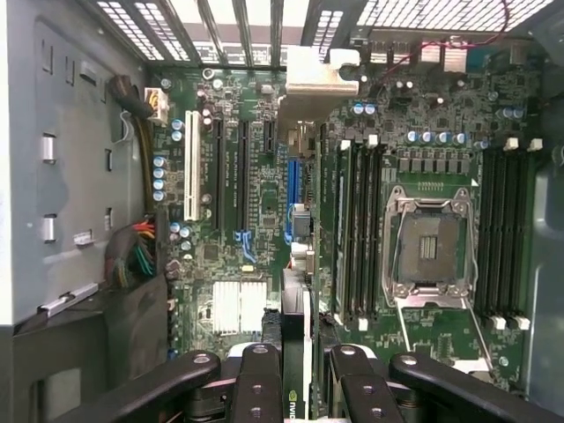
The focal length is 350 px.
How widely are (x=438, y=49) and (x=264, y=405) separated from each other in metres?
0.273

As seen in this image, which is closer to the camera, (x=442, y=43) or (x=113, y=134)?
(x=113, y=134)

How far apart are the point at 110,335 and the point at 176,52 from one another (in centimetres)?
19.5

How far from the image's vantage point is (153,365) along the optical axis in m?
0.245

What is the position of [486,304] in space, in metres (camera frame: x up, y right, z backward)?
(-0.076, 0.176, -0.293)

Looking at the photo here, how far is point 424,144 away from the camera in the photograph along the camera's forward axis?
0.288 m

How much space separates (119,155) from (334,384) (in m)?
0.212

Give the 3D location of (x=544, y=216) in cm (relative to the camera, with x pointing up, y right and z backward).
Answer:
(-0.1, 22.1, -28.8)

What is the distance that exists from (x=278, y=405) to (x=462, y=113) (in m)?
0.290

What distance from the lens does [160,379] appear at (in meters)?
0.087

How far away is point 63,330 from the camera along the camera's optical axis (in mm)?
157

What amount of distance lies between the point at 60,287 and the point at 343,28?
0.216 m

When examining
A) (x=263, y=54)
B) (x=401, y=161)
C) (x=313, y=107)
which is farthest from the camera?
(x=401, y=161)

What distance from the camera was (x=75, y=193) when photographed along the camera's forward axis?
0.617ft

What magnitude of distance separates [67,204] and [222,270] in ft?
0.447

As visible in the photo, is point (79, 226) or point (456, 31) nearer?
point (79, 226)

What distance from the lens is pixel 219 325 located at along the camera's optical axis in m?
0.289

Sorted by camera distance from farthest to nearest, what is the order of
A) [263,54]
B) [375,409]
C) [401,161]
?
[401,161] > [263,54] > [375,409]

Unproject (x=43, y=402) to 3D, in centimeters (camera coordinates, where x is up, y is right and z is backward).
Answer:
(-8.5, -10.9, -15.7)

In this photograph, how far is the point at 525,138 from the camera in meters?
0.287

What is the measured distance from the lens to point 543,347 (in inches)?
11.14

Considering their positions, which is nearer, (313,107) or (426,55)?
(313,107)

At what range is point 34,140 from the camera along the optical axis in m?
0.154
